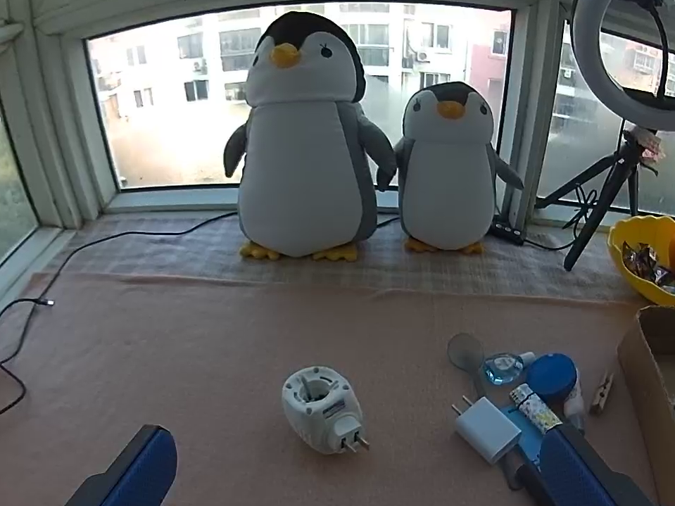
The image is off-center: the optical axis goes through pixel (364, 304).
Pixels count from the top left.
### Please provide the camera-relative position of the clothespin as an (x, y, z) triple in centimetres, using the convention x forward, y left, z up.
(36.1, -23.2, -8.9)

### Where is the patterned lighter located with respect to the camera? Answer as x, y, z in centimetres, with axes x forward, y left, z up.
(34.8, -15.5, -9.5)

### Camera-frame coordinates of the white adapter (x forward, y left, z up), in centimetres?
(31.2, 2.6, -8.0)

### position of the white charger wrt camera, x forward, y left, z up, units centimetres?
(32.2, -10.0, -10.4)

